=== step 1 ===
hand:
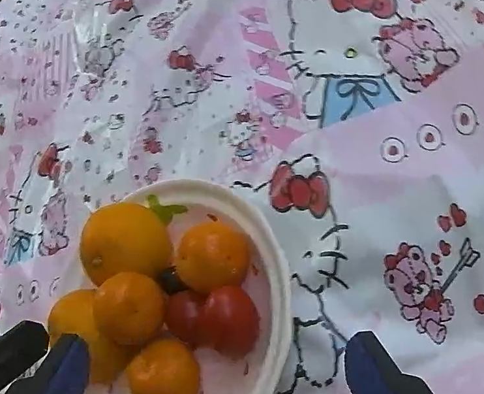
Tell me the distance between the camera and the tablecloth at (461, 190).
7.2 inches
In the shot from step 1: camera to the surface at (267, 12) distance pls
12.6 inches
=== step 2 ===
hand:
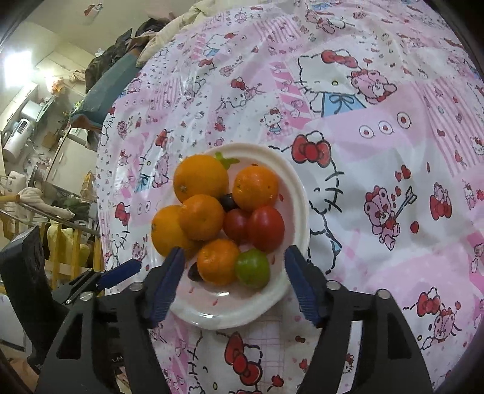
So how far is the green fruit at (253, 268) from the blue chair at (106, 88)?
25.7 inches
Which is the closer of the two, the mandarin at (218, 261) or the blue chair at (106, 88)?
the mandarin
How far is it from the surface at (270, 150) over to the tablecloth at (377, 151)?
4.0 inches
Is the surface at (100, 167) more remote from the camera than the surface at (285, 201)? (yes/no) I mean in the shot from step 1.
yes
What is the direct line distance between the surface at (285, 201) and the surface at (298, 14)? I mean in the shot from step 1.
6.4 inches
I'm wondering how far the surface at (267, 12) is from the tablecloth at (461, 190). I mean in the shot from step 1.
8.8 inches
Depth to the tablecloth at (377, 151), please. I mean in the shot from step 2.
4.7 inches
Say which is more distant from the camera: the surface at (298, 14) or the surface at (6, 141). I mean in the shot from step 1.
the surface at (6, 141)
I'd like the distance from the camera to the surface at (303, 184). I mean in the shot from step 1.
9.2 inches
